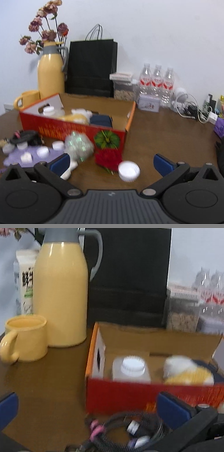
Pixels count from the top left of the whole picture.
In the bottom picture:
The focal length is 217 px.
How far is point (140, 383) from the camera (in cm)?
28.5
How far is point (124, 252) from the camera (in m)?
0.583
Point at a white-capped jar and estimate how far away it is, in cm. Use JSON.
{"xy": [131, 368], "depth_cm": 34.4}
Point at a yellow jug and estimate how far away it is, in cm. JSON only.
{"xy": [60, 290], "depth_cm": 48.3}
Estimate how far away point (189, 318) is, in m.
0.612
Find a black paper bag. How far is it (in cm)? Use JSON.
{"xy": [129, 273], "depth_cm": 60.1}
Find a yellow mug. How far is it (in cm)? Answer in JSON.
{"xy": [25, 341], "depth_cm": 44.2}
